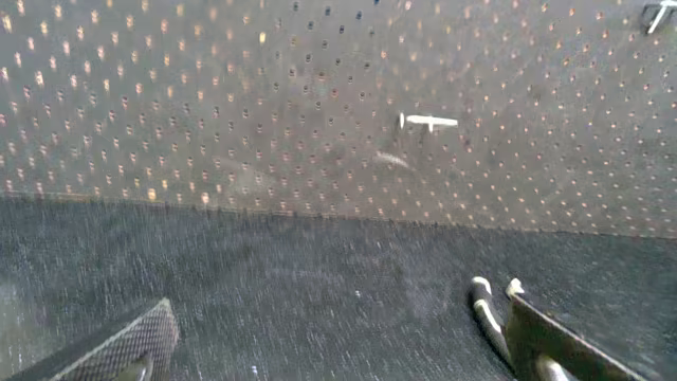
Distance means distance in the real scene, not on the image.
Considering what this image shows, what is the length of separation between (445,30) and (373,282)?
0.23 meters

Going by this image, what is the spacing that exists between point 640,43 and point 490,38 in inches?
5.39

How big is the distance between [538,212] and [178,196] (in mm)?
391

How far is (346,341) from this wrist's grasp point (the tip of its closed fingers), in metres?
0.17

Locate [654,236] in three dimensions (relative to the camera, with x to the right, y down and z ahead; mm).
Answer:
(388, 54, 409)

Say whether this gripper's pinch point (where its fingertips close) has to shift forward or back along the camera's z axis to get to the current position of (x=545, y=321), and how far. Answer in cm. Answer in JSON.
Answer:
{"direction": "back", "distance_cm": 1.9}

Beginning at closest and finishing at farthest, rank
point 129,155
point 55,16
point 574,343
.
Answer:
point 574,343 < point 55,16 < point 129,155

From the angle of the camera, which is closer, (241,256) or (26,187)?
(241,256)

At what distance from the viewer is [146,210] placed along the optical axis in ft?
1.11

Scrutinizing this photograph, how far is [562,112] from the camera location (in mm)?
331

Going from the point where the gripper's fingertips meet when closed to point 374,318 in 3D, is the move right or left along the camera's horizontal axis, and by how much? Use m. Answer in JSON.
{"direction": "right", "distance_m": 0.034}

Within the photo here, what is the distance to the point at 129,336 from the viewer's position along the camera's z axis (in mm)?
80

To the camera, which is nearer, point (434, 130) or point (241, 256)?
point (241, 256)

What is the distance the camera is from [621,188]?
375mm

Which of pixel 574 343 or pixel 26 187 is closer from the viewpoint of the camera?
pixel 574 343

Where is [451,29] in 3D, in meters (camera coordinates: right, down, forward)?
(0.101, -0.137, 0.289)

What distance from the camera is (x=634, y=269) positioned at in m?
0.36

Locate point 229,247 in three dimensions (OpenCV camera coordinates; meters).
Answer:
(-0.094, 0.051, 0.313)

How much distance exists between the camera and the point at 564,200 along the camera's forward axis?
0.38 metres

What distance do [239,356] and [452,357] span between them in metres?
0.15

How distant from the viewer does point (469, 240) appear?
0.37 metres

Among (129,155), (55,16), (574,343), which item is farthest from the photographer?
(129,155)

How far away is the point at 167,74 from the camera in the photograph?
28.9cm

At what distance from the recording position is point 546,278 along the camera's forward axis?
333 mm

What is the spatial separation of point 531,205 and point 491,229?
0.165 feet

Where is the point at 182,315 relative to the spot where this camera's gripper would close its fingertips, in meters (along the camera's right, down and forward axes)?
(-0.109, 0.055, 0.153)

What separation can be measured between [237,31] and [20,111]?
20.3 cm
